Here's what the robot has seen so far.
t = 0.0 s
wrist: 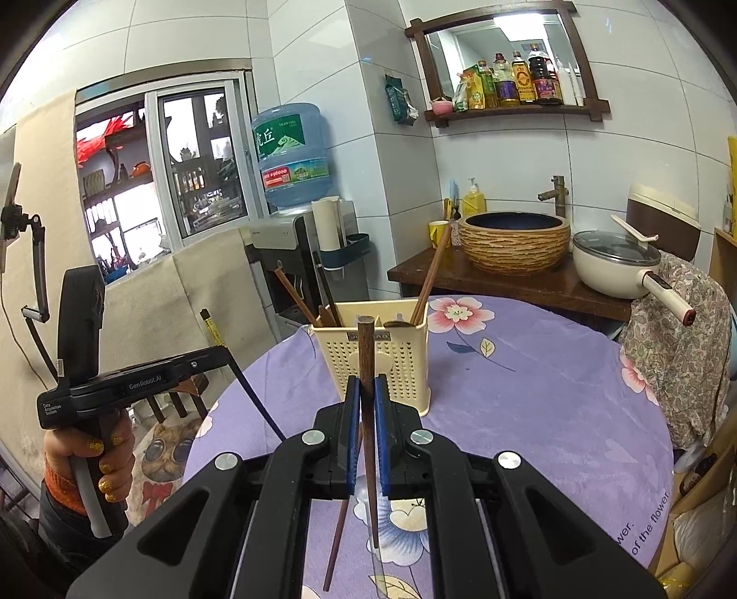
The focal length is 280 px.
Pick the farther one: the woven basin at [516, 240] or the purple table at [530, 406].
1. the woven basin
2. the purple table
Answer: 1
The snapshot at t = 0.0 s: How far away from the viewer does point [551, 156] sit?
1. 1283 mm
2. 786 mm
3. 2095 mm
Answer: 2
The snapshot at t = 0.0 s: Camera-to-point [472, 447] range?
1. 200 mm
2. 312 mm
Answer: 2
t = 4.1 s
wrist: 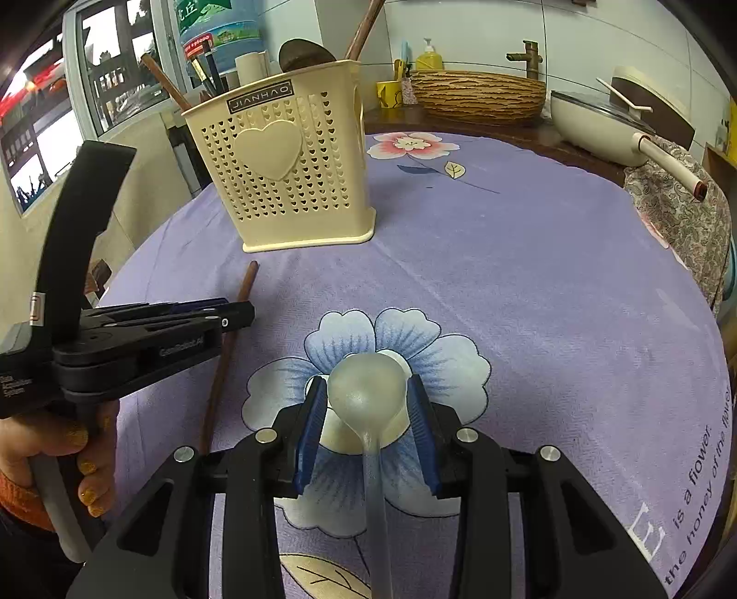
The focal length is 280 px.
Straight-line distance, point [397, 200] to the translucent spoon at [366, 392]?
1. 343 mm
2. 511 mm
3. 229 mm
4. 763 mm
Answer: 3
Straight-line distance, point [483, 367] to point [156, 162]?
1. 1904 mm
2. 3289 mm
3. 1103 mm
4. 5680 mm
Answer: 3
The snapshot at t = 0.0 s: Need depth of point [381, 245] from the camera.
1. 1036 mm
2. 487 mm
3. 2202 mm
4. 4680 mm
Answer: 1
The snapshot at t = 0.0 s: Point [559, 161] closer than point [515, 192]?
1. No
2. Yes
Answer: 2
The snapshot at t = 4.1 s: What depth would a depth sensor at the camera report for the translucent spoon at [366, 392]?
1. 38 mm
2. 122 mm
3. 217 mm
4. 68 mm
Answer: 2
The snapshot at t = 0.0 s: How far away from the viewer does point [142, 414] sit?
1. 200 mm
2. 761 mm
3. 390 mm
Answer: 2
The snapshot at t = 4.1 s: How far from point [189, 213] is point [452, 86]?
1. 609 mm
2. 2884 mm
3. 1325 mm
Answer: 1
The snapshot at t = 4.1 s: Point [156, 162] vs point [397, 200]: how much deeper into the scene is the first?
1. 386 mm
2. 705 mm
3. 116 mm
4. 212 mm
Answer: 1
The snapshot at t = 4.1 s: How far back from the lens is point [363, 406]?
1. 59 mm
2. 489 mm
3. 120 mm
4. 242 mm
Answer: 3
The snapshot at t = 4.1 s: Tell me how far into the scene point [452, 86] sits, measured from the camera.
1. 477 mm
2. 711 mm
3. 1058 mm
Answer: 1
